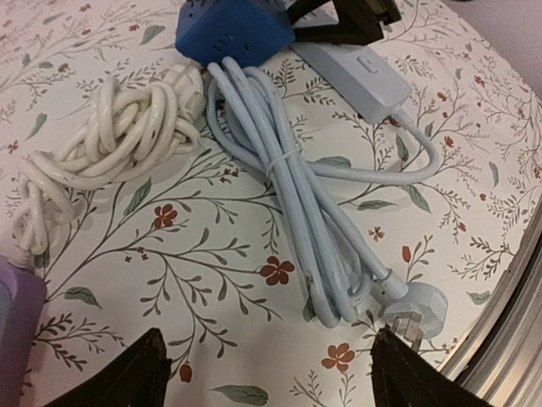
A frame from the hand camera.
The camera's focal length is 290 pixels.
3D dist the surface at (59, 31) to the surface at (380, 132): 0.340 m.
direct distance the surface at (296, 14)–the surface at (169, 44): 0.113 m.
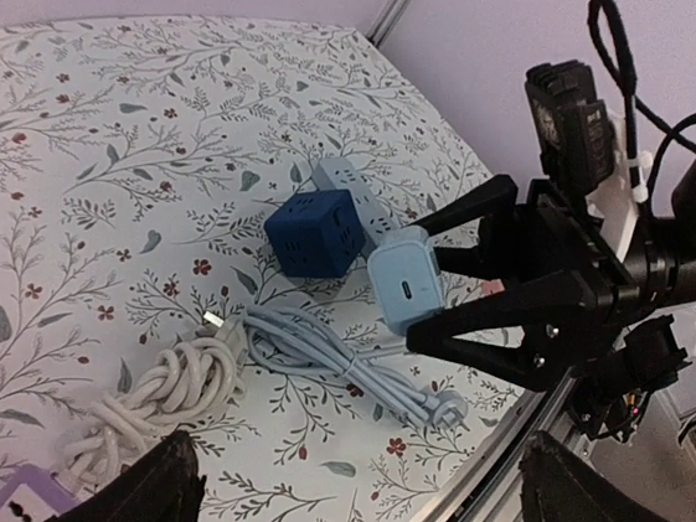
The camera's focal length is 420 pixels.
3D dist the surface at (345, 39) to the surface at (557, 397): 0.718 m.
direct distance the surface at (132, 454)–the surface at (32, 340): 0.110 m.
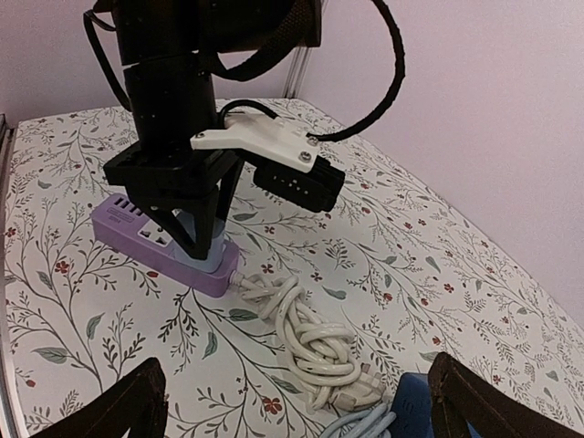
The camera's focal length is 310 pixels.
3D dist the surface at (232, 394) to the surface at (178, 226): 0.138 m.
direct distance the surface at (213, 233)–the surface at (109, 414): 0.192 m.
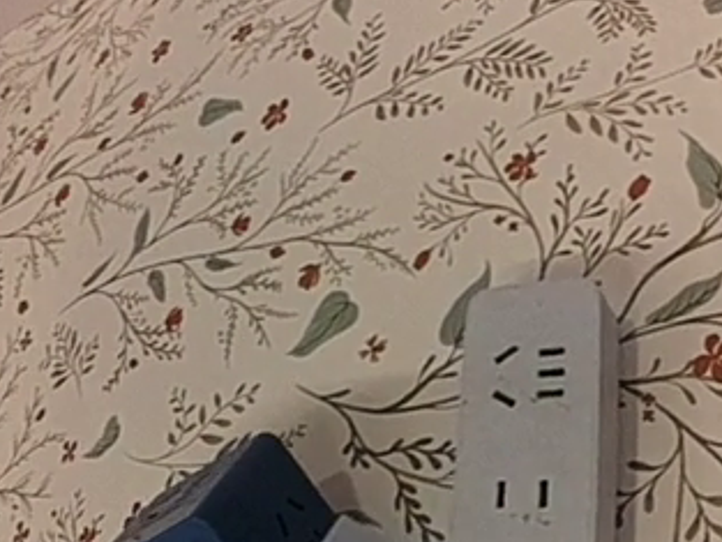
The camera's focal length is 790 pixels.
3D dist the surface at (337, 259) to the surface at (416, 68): 0.095 m.
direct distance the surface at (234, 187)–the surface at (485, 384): 0.191 m.
